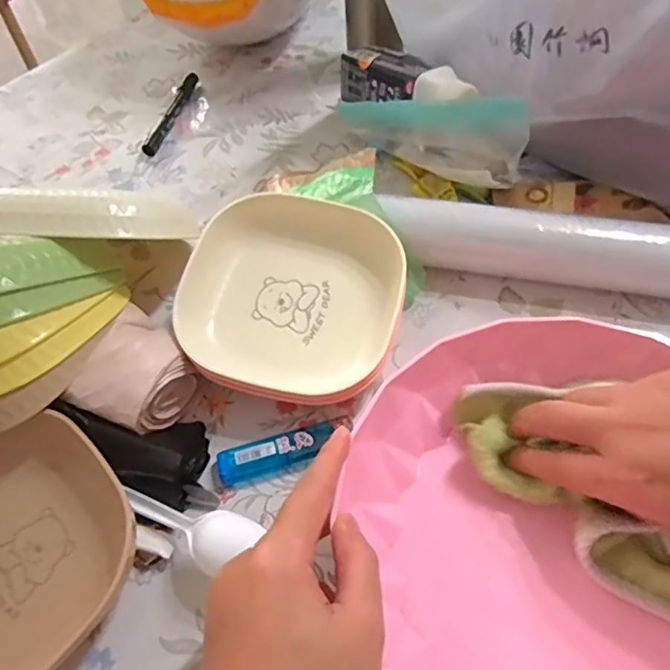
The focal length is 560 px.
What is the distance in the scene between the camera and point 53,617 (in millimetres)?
292

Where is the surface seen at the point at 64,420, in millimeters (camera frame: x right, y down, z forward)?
(-155, 49, 320)

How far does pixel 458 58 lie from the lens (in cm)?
47.9

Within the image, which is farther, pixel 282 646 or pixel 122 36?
pixel 122 36

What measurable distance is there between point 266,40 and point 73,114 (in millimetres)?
238

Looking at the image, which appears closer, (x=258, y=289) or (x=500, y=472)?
(x=500, y=472)

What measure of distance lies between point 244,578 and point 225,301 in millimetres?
202

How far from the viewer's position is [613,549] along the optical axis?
298 millimetres

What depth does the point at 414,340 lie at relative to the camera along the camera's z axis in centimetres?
40.1

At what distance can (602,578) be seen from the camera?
11.40 inches

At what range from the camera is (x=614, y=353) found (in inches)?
13.07

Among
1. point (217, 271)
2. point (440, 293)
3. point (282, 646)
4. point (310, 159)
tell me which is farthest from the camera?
point (310, 159)

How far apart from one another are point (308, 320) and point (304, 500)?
0.163 metres

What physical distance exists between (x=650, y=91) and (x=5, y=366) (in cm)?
44.8

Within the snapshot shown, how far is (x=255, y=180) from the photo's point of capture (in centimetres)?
52.5

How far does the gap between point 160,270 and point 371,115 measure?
0.220 meters

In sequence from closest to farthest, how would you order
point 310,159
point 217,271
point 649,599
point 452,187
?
point 649,599 → point 217,271 → point 452,187 → point 310,159

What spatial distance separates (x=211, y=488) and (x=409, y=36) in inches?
16.16

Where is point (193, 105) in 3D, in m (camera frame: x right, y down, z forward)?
(-0.152, -0.248, 0.602)

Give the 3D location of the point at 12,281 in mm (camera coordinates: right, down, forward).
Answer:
(-182, -30, 316)

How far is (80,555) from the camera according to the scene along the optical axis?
0.308 meters

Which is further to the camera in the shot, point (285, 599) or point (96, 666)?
point (96, 666)

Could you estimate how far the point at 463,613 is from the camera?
29.1 cm
